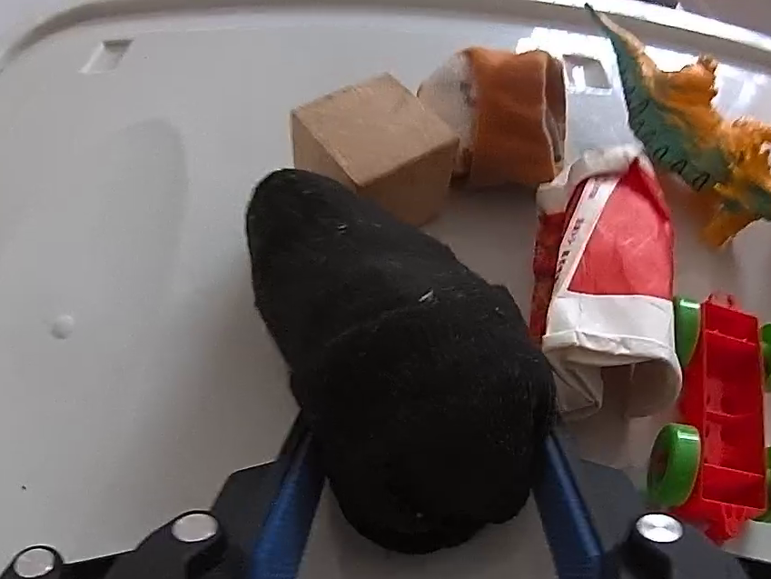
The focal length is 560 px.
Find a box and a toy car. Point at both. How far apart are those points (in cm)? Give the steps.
Box: pixel (374, 144), depth ≈ 14.4 cm
Toy car: pixel (727, 414), depth ≈ 12.2 cm
Offset across the image ≈ 11.2 cm
Depth offset = 14.4 - 12.2 = 2.2 cm
Distance = sqrt(offset across the image^2 + depth offset^2) = sqrt(11.2^2 + 2.2^2) = 11.4 cm
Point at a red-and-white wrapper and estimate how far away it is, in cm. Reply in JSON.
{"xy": [606, 262], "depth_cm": 12.8}
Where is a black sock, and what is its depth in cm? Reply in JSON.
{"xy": [390, 352], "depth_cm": 9.6}
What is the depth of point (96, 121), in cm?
19.1
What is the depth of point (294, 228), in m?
0.116
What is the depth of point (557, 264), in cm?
13.4
